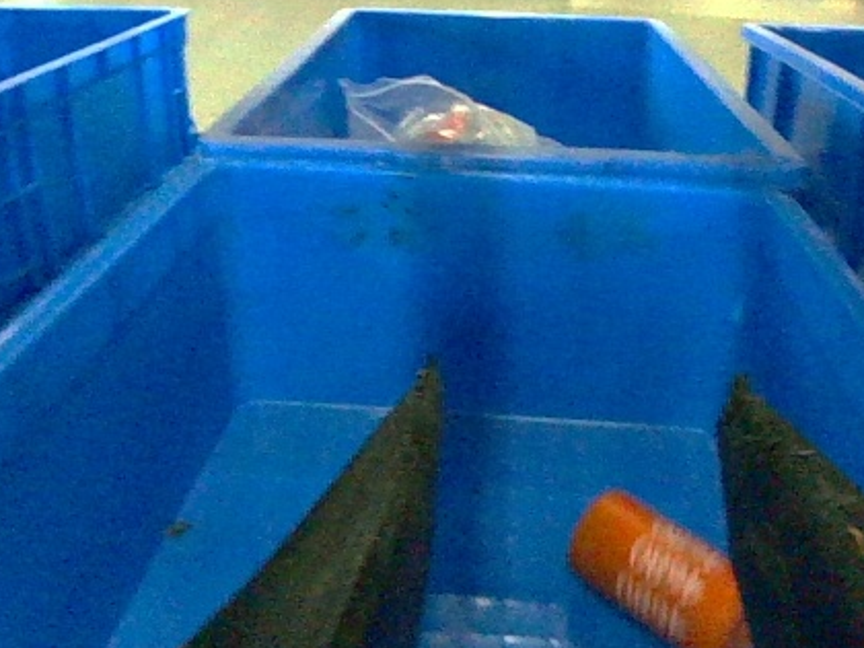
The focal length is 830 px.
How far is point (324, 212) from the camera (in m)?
0.46
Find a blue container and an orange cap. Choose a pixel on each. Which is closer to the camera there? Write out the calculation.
Blue container: at (66, 95), depth ≈ 65.1 cm
Orange cap: at (634, 556), depth ≈ 35.4 cm
Depths: 35.4 < 65.1
Answer: orange cap
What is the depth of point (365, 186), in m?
0.45
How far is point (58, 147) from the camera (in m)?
0.64
